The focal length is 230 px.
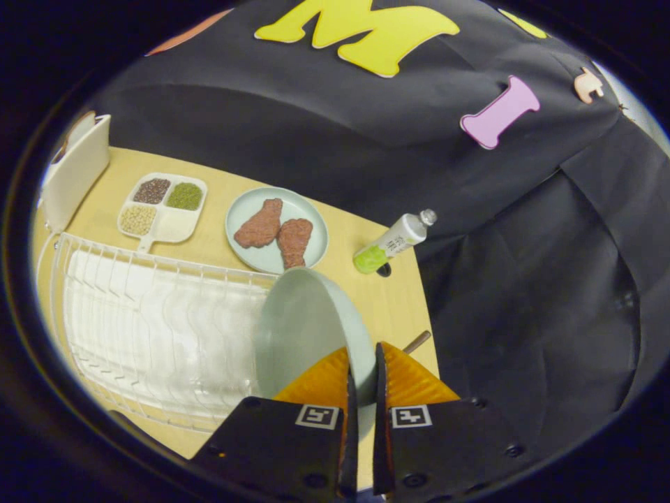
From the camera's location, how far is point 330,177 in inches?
23.12

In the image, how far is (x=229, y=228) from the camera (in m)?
0.39

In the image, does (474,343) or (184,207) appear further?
(474,343)

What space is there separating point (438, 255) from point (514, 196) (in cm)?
46.2

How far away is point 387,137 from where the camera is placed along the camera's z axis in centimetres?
47.8

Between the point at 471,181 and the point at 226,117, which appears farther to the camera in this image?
the point at 471,181

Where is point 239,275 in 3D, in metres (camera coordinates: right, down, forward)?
(-0.163, 0.045, 0.356)

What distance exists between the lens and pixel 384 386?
0.09 m

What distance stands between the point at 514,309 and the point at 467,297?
21.3 centimetres

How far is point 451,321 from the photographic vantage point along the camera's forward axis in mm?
818

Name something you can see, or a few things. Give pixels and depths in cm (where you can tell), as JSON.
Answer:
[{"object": "white wire dish rack", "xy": [152, 336]}, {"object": "pale green round ceramic plate", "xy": [306, 329]}, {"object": "light wooden table", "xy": [397, 294], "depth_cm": 53.1}, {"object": "small white-and-green bottle", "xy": [393, 242], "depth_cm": 40.3}]

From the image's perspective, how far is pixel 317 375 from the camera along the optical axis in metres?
0.10

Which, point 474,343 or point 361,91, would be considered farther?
point 474,343

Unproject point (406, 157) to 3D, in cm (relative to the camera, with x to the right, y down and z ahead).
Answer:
(18.2, -29.2, 53.3)

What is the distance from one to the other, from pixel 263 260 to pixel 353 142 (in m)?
0.38

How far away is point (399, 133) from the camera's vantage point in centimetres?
46.7

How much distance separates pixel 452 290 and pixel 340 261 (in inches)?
24.22

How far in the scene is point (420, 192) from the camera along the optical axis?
25.29 inches
